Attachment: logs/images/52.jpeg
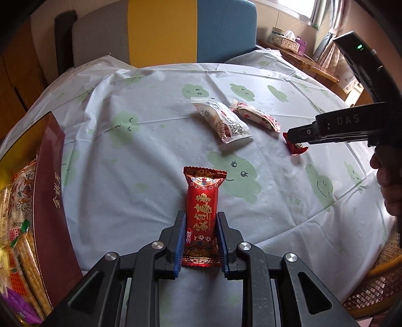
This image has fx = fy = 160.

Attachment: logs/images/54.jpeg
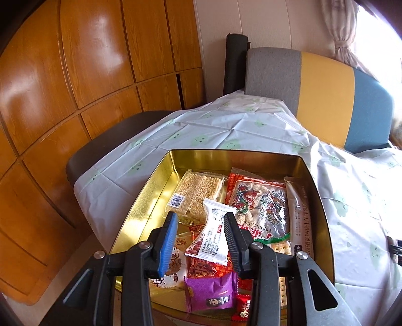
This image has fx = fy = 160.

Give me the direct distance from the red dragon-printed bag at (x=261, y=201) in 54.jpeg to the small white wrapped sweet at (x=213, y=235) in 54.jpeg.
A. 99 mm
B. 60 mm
A
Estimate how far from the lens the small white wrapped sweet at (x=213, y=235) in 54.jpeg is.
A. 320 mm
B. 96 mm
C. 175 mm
C
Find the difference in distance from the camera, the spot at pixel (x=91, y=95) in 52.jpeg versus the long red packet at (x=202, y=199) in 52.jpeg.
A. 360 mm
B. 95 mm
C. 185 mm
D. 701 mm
B
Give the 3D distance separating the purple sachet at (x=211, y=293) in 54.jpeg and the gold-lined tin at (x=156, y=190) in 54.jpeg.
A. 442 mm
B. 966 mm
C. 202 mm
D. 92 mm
C
